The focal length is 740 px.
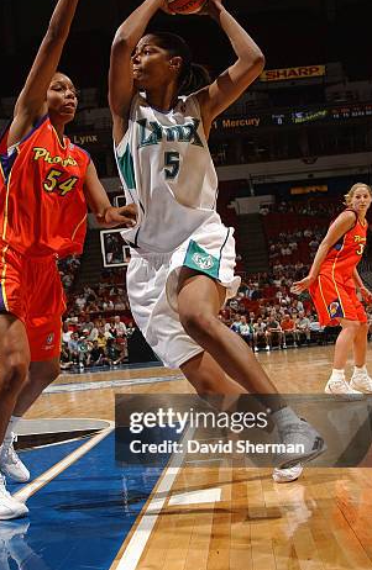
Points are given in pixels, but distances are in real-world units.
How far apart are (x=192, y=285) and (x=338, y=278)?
4.52 m

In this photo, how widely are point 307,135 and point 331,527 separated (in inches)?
1307

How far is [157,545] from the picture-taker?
2784mm

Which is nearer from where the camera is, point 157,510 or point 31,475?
point 157,510

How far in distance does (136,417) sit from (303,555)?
3.87m

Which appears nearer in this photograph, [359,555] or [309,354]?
[359,555]

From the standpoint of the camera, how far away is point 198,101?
373cm

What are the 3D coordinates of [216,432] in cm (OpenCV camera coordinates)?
(23, 110, 548)

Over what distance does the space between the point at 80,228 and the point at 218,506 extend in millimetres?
1635

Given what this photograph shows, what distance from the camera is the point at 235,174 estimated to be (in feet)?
113

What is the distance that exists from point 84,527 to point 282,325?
17918 millimetres

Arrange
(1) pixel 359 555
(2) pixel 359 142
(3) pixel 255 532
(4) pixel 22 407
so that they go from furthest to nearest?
(2) pixel 359 142
(4) pixel 22 407
(3) pixel 255 532
(1) pixel 359 555

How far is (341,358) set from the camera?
7.39 m

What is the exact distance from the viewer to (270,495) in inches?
139

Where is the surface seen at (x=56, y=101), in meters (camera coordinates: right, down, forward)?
(-0.69, -0.98, 3.97)

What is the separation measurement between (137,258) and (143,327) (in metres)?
0.35

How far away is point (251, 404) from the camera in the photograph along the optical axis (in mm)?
3377

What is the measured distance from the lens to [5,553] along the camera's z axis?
2772mm

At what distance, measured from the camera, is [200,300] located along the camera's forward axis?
130 inches

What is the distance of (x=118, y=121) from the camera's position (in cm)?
365

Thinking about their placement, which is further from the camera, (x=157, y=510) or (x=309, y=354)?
(x=309, y=354)

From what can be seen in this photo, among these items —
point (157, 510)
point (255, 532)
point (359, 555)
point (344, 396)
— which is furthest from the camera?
point (344, 396)

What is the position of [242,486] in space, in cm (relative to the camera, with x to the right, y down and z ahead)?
(29, 104, 381)
